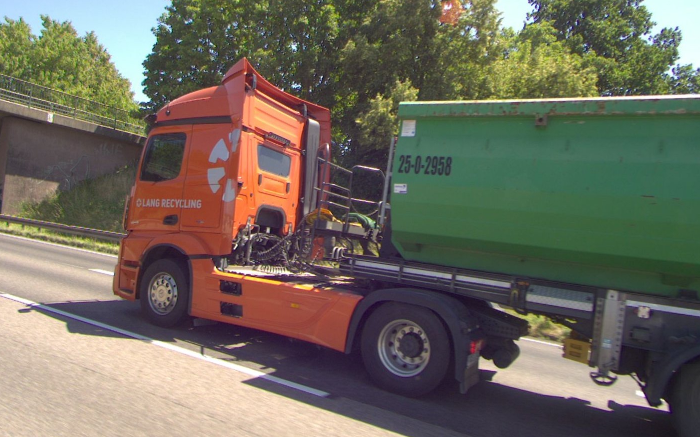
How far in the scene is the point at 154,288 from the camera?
718 centimetres

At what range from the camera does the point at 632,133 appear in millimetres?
4749

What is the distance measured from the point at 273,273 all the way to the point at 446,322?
8.27 feet

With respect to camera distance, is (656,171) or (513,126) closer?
(656,171)

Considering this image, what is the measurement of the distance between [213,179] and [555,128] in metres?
4.34

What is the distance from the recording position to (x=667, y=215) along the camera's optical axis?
4505 mm

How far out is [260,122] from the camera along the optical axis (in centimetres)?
670

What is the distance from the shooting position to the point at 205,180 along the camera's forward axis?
23.0 feet

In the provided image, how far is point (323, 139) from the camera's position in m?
7.71

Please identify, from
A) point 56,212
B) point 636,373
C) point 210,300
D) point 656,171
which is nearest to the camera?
point 656,171

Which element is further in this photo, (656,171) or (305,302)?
(305,302)

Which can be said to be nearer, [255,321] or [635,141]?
[635,141]

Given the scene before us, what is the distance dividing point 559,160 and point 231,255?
13.3 ft

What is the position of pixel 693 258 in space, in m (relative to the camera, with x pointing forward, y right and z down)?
(4.53, 3.02, 0.34)

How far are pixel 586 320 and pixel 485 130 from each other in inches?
81.3

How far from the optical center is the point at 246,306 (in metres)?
6.31

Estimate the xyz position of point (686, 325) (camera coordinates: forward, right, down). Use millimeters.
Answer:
(4671, 3060, 943)

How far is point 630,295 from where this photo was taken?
4.95 meters

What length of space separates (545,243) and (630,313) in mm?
976

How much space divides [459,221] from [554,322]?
1.51 meters

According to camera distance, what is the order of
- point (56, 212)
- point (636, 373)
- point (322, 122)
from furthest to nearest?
1. point (56, 212)
2. point (322, 122)
3. point (636, 373)

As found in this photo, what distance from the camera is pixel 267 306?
20.2ft

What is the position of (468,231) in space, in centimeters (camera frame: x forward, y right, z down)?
(540, 127, 14)
